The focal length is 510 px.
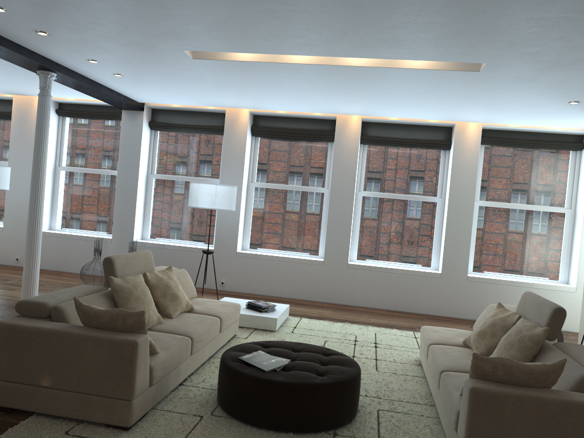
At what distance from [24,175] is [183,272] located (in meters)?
5.09

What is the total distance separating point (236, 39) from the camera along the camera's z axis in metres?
4.71

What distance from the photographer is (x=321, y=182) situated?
27.9 ft

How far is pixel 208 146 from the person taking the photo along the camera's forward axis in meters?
8.82

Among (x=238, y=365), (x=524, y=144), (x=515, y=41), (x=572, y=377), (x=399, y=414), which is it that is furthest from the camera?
(x=524, y=144)

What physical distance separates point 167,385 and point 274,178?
5376 millimetres

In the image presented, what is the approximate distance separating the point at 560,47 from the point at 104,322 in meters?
4.10

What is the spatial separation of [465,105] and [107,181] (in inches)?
242

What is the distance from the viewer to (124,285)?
4.04 meters

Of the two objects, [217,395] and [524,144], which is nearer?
[217,395]

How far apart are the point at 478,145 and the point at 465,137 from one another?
0.75ft

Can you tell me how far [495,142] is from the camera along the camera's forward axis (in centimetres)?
795

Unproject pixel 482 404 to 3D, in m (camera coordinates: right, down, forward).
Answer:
(1.04, 1.02, 2.78)

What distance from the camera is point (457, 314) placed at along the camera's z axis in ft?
25.7

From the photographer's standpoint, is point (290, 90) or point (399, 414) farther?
point (290, 90)

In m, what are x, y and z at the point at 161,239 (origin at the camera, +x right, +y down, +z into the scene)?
(-2.30, 0.37, 8.93)

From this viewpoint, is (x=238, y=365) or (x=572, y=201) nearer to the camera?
(x=238, y=365)

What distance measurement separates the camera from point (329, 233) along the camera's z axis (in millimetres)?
8131

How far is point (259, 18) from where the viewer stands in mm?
4128

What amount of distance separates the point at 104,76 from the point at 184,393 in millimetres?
4658

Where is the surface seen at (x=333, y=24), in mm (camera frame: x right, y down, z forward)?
(341, -1582, 4120)

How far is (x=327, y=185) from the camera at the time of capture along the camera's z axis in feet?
27.9

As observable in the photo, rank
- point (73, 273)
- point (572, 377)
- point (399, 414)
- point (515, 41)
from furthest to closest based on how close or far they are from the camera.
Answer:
point (73, 273), point (515, 41), point (399, 414), point (572, 377)
